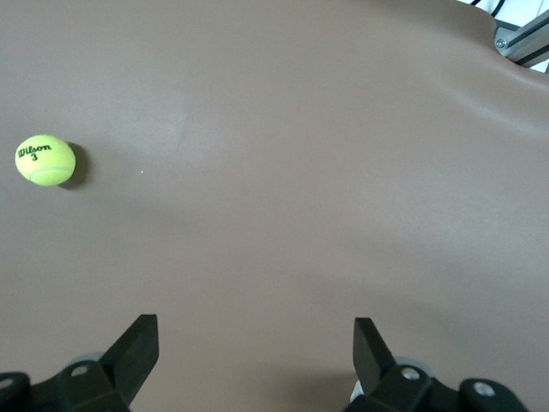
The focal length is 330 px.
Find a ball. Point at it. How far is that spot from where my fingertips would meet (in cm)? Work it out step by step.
Where the fingertips would meet: at (256, 335), depth ≈ 16.4 cm
Ball: at (45, 159), depth ≈ 42.8 cm
Ahead = object depth − fingertip depth = 42.8 − 16.4 = 26.4 cm
Right of the fingertips ≈ -29.2 cm
Down from the fingertips ≈ -12.8 cm
Straight-line distance = √(ahead² + right² + down²) = √(26.4² + (-29.2)² + (-12.8)²) = 41.4 cm
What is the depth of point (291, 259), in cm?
48.7
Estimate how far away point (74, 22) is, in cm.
47.3
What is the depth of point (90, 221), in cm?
49.2
